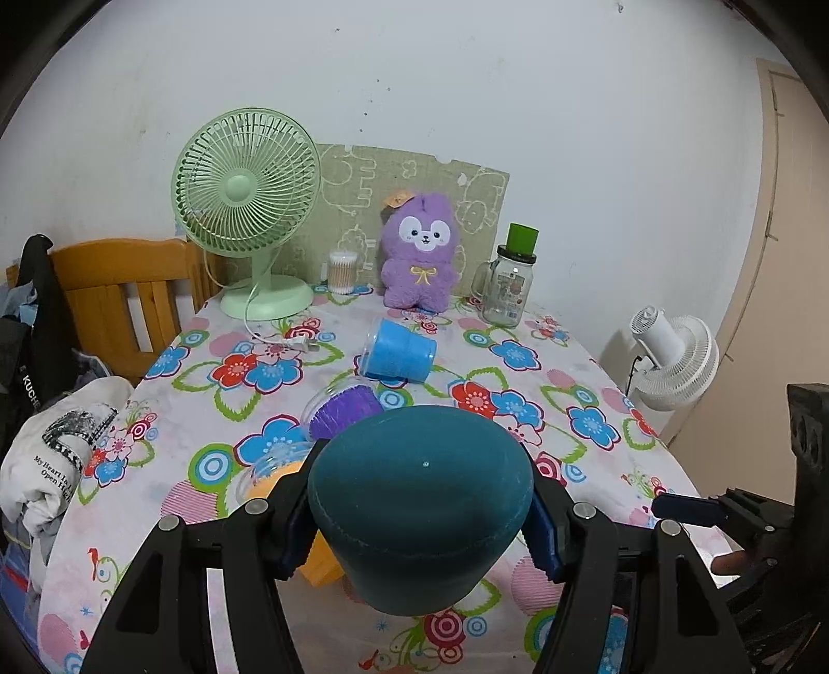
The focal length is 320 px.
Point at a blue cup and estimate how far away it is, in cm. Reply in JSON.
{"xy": [395, 352], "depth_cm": 35.3}
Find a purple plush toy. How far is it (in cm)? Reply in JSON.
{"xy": [418, 237], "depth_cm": 52.3}
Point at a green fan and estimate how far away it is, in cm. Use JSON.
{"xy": [246, 179], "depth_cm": 30.8}
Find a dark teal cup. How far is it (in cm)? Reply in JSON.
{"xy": [418, 497], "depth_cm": 7.5}
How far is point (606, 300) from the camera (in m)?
0.75
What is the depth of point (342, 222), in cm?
56.4
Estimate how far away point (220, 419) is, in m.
0.28
